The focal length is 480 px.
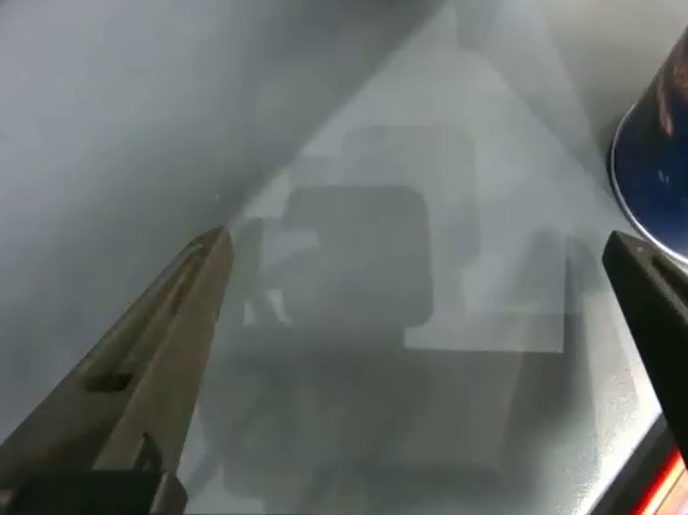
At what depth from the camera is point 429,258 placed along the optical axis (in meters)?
0.16

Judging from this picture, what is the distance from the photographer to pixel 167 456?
8.9 cm

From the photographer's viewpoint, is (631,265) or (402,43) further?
(402,43)

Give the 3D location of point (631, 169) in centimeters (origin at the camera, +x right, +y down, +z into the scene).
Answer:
(8.6, -2.6, 13.7)

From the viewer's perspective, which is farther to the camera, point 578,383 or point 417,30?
point 417,30

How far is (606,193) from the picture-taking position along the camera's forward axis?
0.499 ft

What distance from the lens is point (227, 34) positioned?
0.670 ft

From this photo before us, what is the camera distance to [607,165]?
0.15m

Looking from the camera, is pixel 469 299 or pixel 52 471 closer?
pixel 52 471

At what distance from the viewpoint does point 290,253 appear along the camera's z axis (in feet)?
0.55

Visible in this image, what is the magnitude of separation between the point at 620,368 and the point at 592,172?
0.212ft

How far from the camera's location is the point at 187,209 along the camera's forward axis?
0.18 meters

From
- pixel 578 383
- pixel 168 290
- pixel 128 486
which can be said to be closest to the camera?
pixel 128 486

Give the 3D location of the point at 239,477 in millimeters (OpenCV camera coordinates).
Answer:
(-32, 67, 148)

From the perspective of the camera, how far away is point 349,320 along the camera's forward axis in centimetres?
15.7

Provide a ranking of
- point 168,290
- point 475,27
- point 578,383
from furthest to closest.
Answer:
point 475,27 > point 578,383 > point 168,290

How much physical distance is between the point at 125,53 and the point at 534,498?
22.8 cm

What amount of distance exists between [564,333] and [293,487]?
0.09 metres

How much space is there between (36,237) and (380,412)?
14.8 cm

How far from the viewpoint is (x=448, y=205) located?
0.16 m

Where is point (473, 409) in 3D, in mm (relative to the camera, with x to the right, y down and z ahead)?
(39, 46, 141)

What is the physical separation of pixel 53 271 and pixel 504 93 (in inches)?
7.01

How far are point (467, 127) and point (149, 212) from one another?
12.1 centimetres
